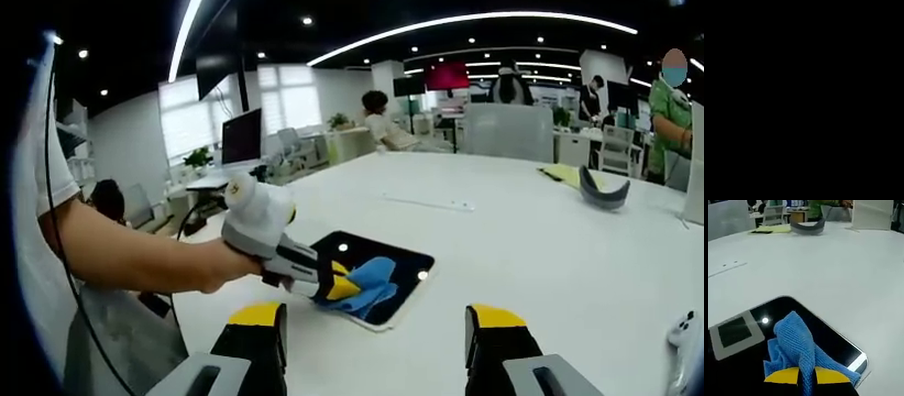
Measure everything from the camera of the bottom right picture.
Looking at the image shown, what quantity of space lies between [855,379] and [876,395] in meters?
0.04

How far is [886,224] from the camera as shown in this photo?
110.8 centimetres

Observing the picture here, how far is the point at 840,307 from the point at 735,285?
0.20 m

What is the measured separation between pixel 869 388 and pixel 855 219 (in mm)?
968

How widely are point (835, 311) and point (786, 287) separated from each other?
101 millimetres

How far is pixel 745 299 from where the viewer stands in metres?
0.23

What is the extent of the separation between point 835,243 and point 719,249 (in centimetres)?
46.9

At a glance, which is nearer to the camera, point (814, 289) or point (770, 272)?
point (814, 289)

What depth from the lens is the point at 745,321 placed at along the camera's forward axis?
179 millimetres

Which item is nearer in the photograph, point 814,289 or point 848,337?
point 848,337

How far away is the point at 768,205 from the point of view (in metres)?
3.16

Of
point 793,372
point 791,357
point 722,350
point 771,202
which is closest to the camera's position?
point 793,372

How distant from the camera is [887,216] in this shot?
3.495 feet

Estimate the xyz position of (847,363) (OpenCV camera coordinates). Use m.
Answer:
(0.042, 0.066, 0.132)

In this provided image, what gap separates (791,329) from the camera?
12.7 cm

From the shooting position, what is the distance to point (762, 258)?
37.4 centimetres

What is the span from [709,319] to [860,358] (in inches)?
8.33

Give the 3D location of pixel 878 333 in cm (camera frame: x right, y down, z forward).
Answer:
(9.5, 4.5, 17.0)

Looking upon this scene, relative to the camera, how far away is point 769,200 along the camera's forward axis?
312.8 cm

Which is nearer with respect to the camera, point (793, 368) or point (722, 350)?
point (793, 368)

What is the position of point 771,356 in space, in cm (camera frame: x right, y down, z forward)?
(-3.2, 5.3, 12.3)

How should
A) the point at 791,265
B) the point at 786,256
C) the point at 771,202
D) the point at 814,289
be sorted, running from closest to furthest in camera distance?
the point at 814,289 < the point at 791,265 < the point at 786,256 < the point at 771,202

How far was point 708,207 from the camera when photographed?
0.65m
